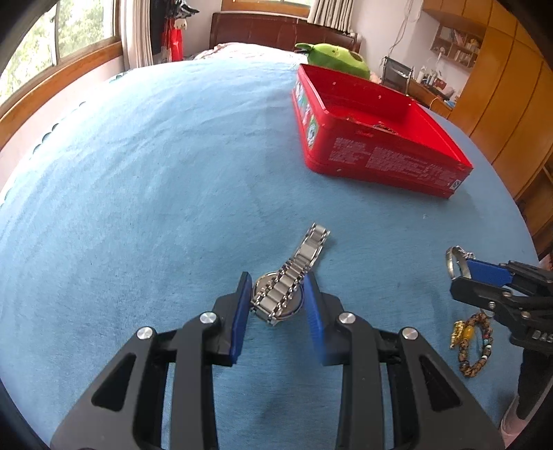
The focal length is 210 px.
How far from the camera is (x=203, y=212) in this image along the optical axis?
0.542ft

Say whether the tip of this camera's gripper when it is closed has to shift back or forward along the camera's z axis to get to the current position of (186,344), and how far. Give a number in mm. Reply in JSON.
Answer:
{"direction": "back", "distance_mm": 68}

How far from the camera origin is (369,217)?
192mm

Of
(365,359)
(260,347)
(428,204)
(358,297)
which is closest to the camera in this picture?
(365,359)

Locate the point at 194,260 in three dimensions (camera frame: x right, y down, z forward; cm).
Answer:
(-5.9, 2.3, 14.2)

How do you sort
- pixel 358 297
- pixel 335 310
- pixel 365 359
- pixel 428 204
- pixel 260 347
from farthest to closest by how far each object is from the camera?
pixel 428 204 > pixel 358 297 > pixel 260 347 > pixel 335 310 > pixel 365 359

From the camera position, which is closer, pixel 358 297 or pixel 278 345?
pixel 278 345

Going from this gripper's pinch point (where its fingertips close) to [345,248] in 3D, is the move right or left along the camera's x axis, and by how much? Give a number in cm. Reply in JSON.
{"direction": "right", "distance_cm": 5.6}

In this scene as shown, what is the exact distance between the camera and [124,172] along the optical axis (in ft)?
0.580

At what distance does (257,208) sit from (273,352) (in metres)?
0.112

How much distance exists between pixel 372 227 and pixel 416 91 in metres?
2.726

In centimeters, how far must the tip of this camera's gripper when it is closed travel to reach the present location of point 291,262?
2.0

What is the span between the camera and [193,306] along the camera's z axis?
0.406ft

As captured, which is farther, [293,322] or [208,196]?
[208,196]

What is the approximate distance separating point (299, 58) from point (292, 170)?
7.354 feet

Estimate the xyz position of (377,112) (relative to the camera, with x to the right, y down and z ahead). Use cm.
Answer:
(20.7, -23.6, 35.4)

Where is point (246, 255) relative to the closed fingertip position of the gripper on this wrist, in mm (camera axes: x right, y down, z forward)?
(-22, -15, 20)

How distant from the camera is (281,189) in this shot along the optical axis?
192mm

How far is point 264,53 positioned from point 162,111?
6.883ft

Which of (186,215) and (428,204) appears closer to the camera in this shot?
(186,215)

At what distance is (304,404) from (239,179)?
0.189m

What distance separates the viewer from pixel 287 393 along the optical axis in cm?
10.2

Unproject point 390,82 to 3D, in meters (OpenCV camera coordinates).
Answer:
(1.249, -1.600, 1.687)

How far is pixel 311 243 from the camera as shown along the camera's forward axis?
0.519 feet

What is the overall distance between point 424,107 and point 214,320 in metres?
0.941

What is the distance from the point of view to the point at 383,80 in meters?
1.776

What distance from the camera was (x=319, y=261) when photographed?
0.516 feet
